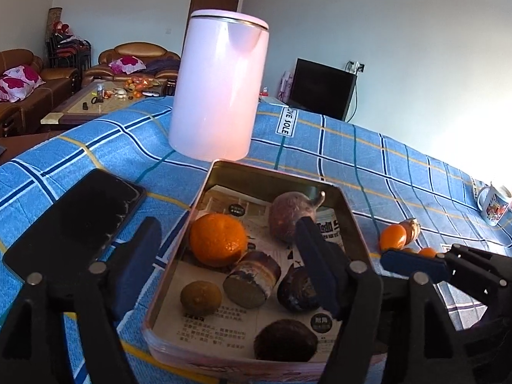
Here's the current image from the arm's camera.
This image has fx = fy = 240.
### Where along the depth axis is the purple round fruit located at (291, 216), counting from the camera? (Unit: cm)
20.0 cm.

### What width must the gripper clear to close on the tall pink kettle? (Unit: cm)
12.0 cm.

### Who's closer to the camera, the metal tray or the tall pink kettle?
The metal tray.

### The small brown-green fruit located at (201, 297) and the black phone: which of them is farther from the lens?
The black phone.

